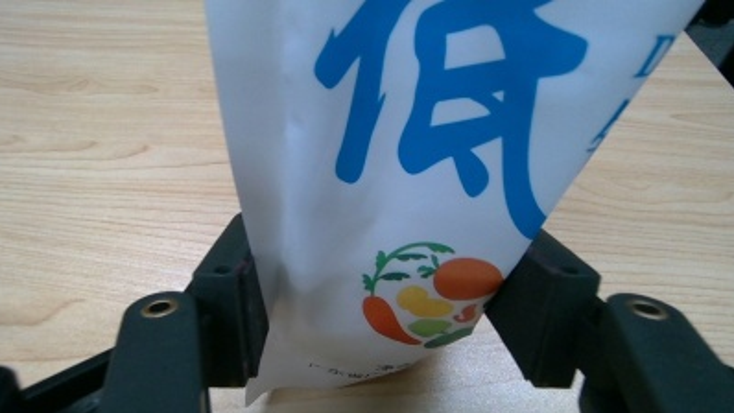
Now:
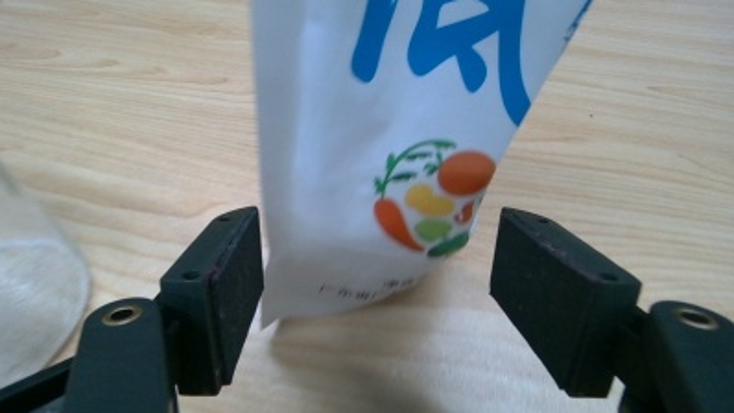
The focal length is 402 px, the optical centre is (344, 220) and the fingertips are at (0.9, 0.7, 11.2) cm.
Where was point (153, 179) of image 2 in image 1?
out of view
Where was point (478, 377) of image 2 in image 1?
out of view
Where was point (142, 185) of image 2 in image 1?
out of view
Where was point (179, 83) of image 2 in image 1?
[40, 153]
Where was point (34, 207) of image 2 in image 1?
out of view
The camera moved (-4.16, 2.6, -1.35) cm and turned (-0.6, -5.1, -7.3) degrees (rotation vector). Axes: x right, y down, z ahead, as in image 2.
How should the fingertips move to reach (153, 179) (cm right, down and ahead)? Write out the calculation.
Match in image 1: out of view, so can't triangulate
Depth ≈ 19.9 cm
Right of the camera = (x - centre x) · depth / focal length = (153 - 344) · 19.9 / 402 = -9.5 cm
Down from the camera = (y - centre y) · depth / focal length = (179 - 220) · 19.9 / 402 = -2.0 cm
From the fingertips = (right, down, depth) - fingertips = (-9.5, -2.0, 19.9) - (0.9, 0.7, 11.2) = (-10.4, -2.7, 8.7) cm
Between the fingers? no
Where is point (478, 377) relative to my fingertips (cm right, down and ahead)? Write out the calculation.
Match in image 1: out of view, so can't triangulate
Depth ≈ 13.5 cm
Right of the camera = (x - centre x) · depth / focal length = (478 - 344) · 13.5 / 402 = 4.5 cm
Down from the camera = (y - centre y) · depth / focal length = (377 - 220) · 13.5 / 402 = 5.3 cm
From the fingertips = (right, down, depth) - fingertips = (4.5, 5.3, 13.5) - (0.9, 0.7, 11.2) = (3.6, 4.6, 2.3) cm
Between the fingers? no
